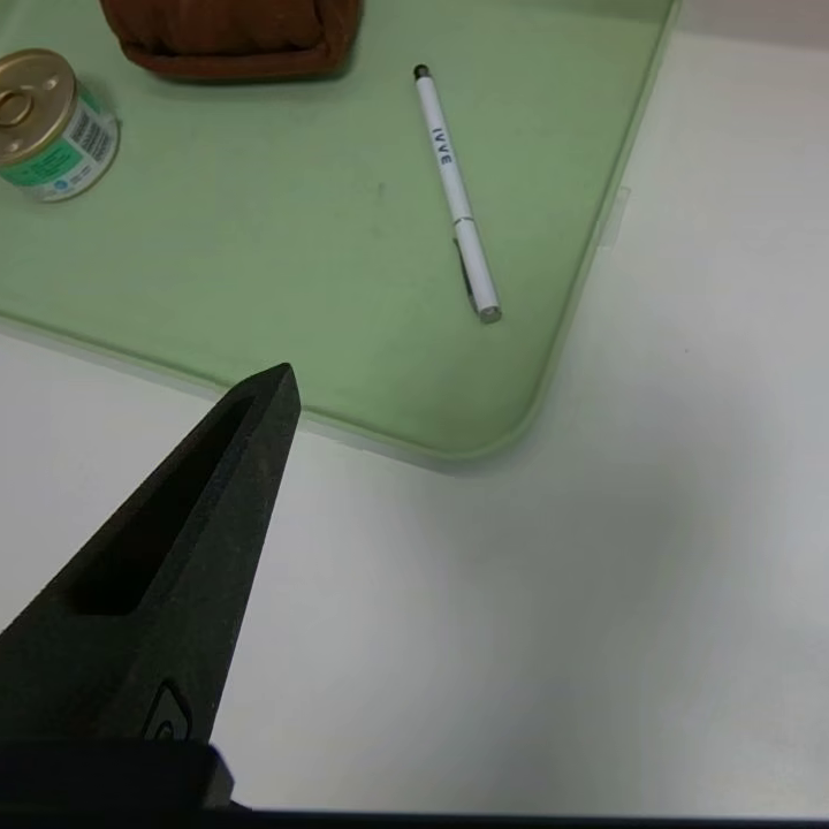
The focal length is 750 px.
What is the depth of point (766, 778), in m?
0.24
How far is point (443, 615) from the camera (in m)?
0.28
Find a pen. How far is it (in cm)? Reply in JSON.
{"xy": [456, 190], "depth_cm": 32.4}
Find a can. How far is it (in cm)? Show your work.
Pixel: (36, 124)
Endpoints: (4, 181), (74, 69)
Size in the image = sqrt((74 - 4)**2 + (181 - 69)**2) = 132 px
True size ~ 6.3 cm
Distance from the camera = focal length * true size / size in the image = 750 * 6.3 / 132 = 35.8 cm
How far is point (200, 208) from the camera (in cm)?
35.7
